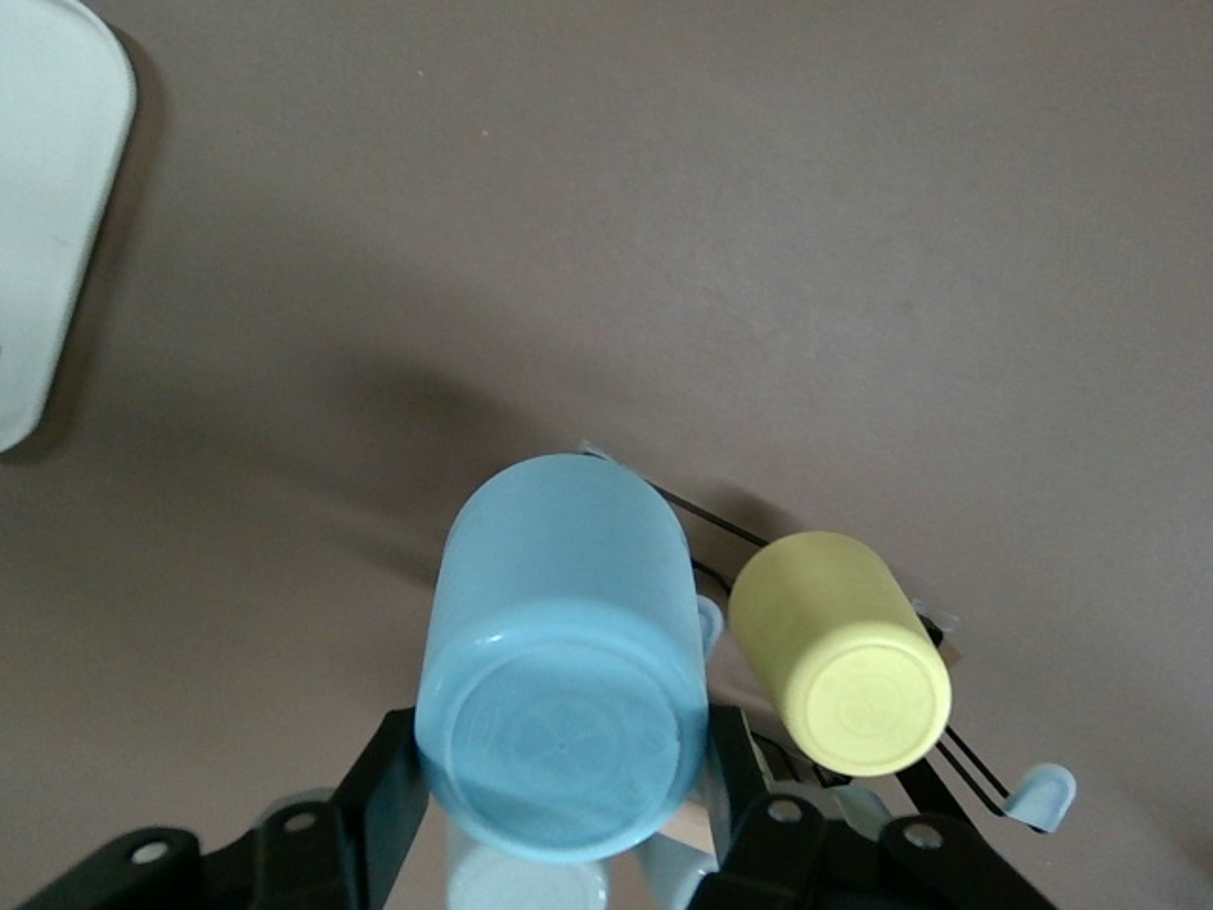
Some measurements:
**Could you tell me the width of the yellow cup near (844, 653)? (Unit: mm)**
Around 64mm.

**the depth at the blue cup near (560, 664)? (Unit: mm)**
Around 134mm.

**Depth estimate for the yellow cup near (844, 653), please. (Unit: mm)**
Around 257mm.

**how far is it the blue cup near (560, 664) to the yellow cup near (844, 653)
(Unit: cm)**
Around 16cm.

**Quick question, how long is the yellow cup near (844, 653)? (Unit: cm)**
Around 10cm.

